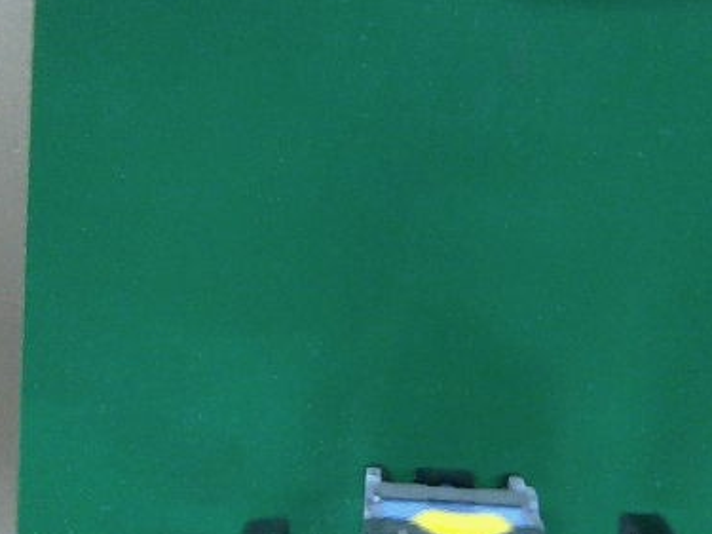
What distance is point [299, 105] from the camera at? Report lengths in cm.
15.3 centimeters.
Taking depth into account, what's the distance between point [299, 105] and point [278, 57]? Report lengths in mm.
9 millimeters.
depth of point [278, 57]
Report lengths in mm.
152 millimeters.
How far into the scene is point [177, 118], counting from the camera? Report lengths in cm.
15.3 centimeters.
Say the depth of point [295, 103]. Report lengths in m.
0.153 meters.
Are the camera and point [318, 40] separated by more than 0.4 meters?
No.
